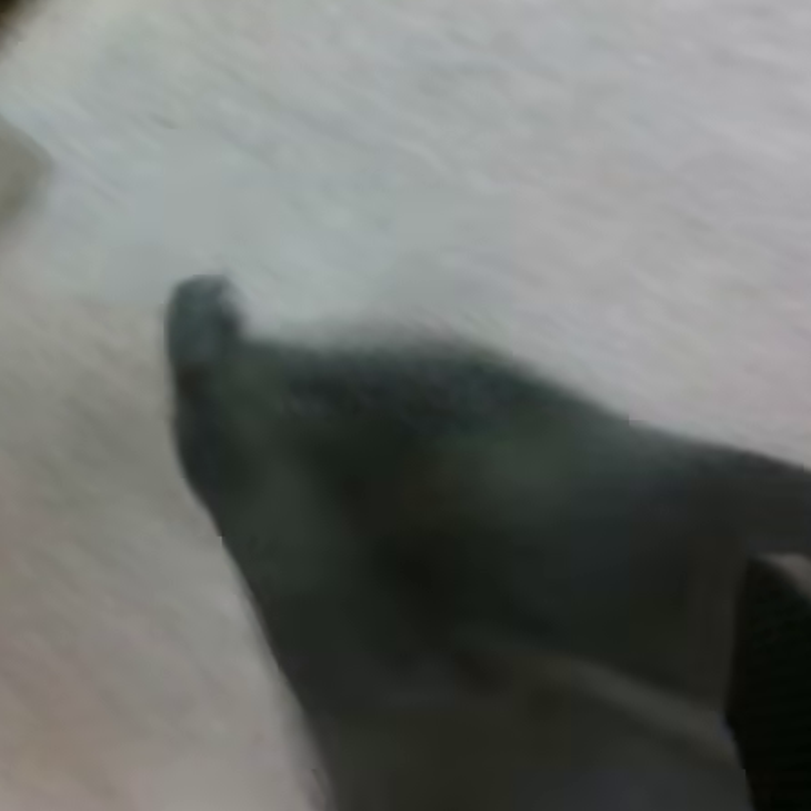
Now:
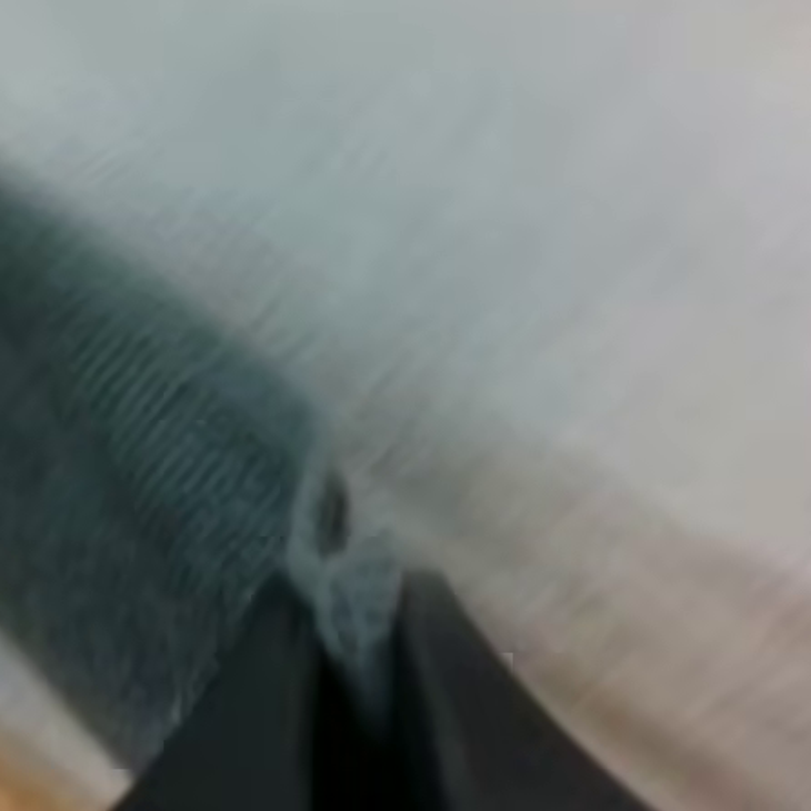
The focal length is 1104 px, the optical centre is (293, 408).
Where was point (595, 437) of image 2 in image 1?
out of view
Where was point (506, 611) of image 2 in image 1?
out of view
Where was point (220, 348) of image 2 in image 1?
out of view
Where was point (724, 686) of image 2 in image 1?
out of view
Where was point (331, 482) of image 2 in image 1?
out of view
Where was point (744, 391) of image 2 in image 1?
out of view
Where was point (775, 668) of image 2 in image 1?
out of view
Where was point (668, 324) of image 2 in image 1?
out of view
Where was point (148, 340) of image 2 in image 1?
out of view
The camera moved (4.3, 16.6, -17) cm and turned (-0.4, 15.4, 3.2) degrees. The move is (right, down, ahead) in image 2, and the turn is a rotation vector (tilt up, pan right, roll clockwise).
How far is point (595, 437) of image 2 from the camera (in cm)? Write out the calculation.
In image 1: out of view, so can't triangulate
Depth ≈ 42.5 cm
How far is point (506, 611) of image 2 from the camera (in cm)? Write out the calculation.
In image 1: out of view, so can't triangulate
Depth ≈ 41.5 cm
